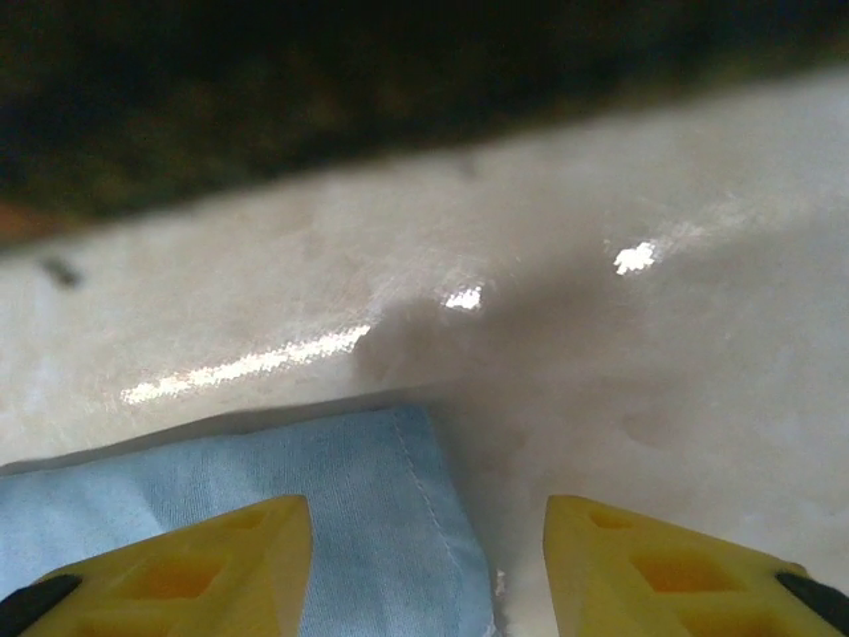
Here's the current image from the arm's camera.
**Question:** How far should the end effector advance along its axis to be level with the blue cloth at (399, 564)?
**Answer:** Something like 8 millimetres.

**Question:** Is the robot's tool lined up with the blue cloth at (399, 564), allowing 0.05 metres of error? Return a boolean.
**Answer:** True

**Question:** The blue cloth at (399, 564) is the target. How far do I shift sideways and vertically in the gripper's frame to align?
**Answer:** Move 6 millimetres to the left and 21 millimetres down.

